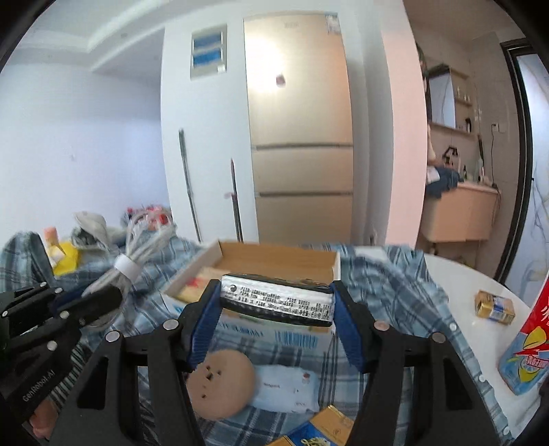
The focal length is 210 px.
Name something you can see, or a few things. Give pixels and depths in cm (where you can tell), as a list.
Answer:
- small yellow carton [493,305]
- strapped cable [137,247]
- round tan disc [223,387]: 14.8 cm
- plaid cloth [394,285]: 26.3 cm
- cardboard box [278,253]: 39.2 cm
- pale blue packet [288,387]: 14.9 cm

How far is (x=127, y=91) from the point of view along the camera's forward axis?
2.069 meters

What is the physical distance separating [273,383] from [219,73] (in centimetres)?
183.9

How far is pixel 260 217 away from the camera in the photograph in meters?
1.158

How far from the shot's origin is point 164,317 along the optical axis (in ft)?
0.900

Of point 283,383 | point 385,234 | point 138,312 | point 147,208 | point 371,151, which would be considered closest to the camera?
point 283,383

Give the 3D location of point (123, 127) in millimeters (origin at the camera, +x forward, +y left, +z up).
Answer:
(2233, 2192, 1490)

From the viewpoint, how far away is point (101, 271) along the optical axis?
1.000 feet

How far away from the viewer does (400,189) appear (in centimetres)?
105.3

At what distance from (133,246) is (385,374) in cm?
16.4

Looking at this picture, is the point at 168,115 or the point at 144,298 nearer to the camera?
the point at 144,298

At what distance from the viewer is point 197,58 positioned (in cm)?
125.1

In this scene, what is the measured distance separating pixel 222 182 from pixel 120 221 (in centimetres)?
200.4

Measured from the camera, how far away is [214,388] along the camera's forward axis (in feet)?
0.490

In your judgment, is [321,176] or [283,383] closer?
[283,383]

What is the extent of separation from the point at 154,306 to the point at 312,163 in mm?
936

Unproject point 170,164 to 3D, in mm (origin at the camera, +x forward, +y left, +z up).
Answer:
(1640, 904, 569)

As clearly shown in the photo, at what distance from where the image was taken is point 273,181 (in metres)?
1.073
